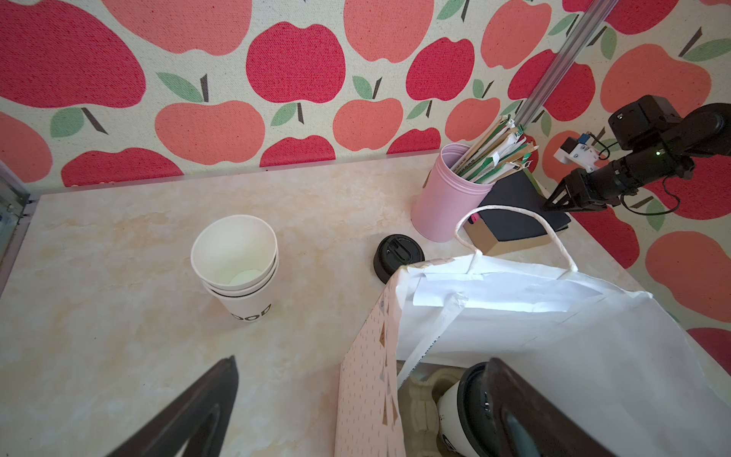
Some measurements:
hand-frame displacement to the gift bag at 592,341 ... Right 21.6 cm, down 10.8 cm, forward 10.0 cm.
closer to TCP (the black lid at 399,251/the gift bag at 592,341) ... The gift bag.
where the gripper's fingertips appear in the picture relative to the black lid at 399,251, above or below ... Below.
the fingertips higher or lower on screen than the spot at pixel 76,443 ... Higher.
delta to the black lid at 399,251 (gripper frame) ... Right 7.6 cm, down 15.6 cm, forward 32.1 cm.
